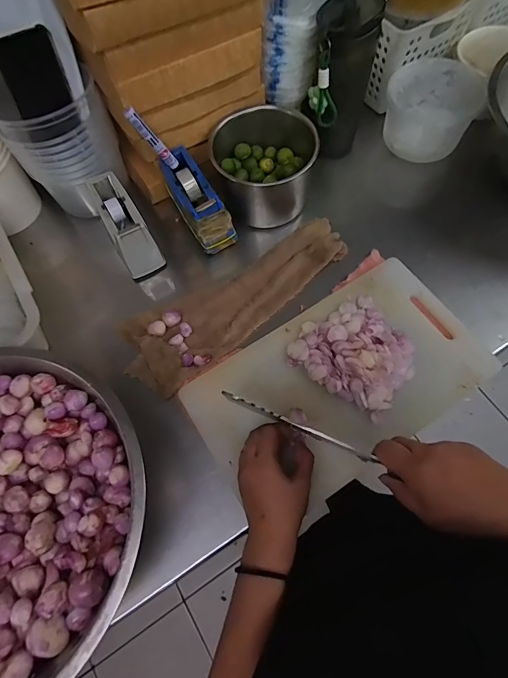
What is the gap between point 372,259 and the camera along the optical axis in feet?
1.839

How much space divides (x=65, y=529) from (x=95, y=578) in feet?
0.185

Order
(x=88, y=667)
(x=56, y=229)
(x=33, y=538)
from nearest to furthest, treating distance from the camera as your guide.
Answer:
(x=33, y=538) → (x=56, y=229) → (x=88, y=667)

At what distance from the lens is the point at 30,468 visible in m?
0.402

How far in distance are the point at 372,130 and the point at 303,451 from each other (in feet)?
1.934

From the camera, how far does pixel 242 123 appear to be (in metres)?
0.599

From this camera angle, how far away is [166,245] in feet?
2.730

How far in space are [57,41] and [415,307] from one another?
0.613 metres

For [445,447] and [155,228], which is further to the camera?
[155,228]

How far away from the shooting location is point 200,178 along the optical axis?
1.791 ft

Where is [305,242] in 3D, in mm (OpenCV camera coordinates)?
(79, -149, 574)

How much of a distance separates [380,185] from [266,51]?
0.315 meters

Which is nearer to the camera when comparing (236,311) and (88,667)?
(236,311)

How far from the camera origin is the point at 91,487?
392 millimetres

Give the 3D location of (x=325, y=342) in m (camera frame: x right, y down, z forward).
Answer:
(0.093, 0.004, 0.483)

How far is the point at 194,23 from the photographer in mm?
443

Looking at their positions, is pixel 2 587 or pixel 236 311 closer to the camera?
pixel 2 587

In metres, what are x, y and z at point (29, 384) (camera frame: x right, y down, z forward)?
(-0.245, 0.050, 0.408)

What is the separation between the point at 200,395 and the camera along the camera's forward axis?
0.475 metres

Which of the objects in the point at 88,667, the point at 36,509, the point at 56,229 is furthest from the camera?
the point at 88,667

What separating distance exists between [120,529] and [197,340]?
246 mm

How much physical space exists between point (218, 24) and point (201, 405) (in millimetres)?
472

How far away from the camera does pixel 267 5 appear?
48.4 centimetres
